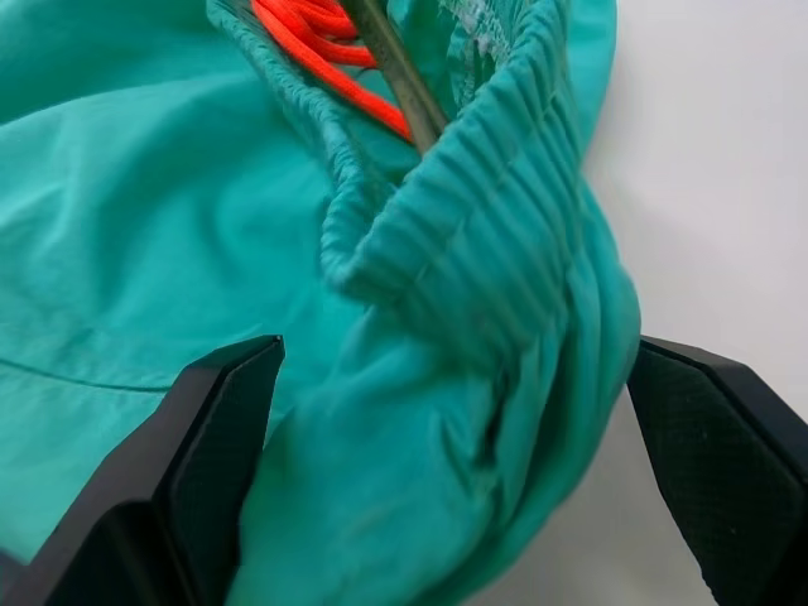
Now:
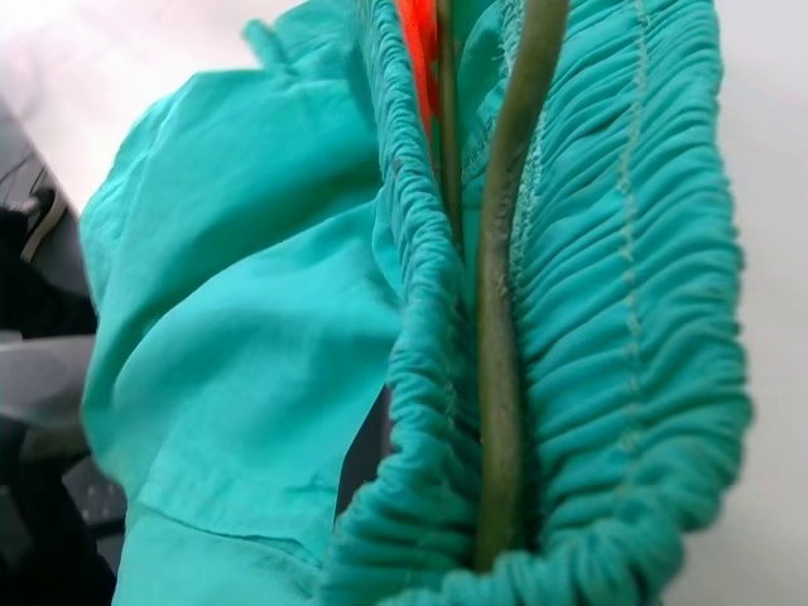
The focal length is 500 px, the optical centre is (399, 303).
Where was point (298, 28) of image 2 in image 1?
out of view
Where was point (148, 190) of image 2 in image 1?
out of view
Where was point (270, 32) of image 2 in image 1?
out of view
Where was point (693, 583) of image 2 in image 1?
out of view
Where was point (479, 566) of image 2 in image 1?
on the gripper
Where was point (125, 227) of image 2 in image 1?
out of view
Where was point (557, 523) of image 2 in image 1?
on the gripper
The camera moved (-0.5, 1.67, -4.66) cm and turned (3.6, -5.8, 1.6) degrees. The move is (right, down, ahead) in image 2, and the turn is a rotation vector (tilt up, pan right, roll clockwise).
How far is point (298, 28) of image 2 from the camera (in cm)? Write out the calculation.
In image 1: out of view, so can't triangulate
Depth by eye: about 18.8 cm
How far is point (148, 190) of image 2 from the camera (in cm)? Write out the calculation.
In image 1: out of view, so can't triangulate
Depth by eye: about 15.5 cm
